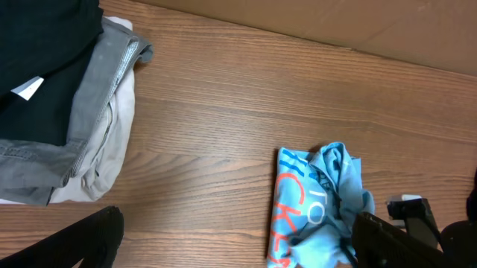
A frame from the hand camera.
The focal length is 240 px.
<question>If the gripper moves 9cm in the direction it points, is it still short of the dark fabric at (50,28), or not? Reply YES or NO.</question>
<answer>YES.</answer>
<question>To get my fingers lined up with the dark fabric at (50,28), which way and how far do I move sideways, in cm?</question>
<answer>Left 19.3cm.</answer>
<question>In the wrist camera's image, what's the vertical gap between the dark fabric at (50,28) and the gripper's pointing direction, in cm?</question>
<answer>Up 6.2cm.</answer>
